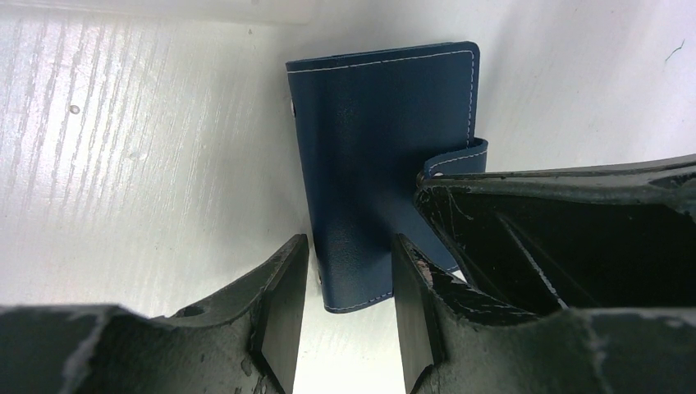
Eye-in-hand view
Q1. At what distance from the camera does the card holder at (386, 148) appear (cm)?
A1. 13.6 centimeters.

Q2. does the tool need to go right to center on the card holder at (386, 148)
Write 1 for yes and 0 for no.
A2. 1

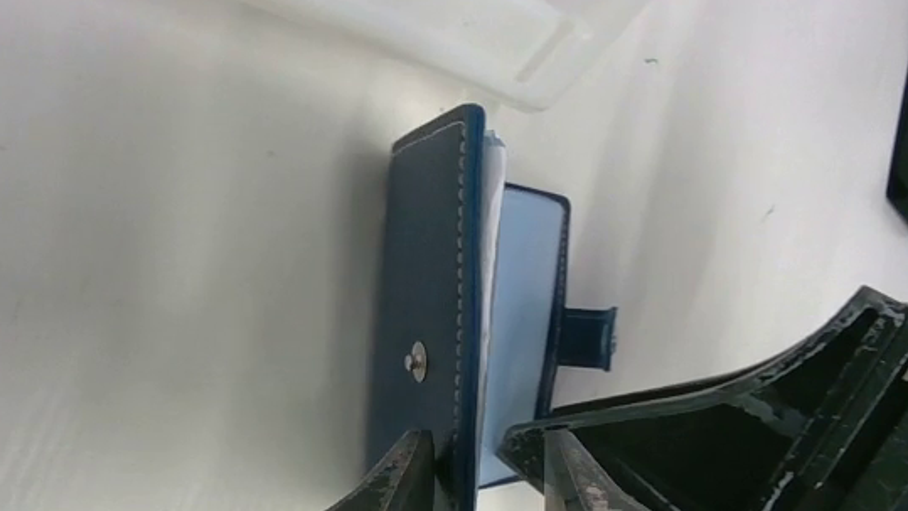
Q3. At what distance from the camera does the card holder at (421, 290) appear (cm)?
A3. 16.3 centimeters.

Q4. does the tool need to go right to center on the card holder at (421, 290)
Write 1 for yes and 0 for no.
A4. 0

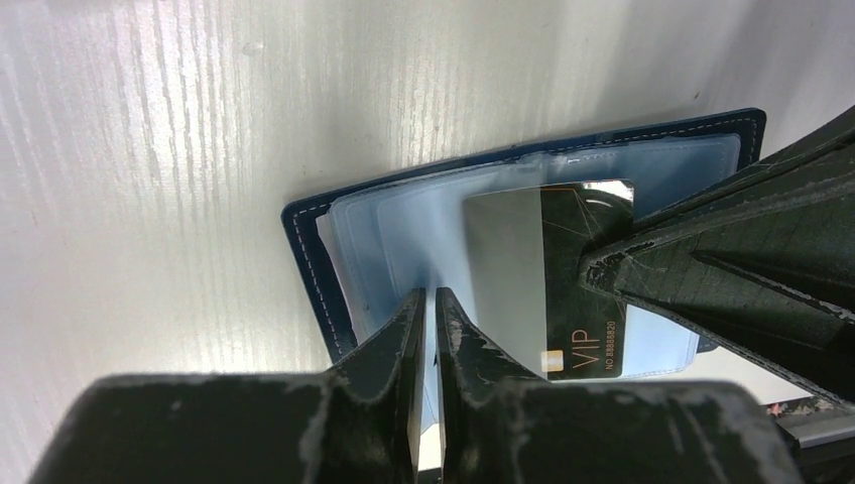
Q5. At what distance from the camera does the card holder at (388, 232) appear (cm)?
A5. 13.6 centimeters.

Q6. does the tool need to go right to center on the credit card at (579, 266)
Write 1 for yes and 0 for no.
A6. 1

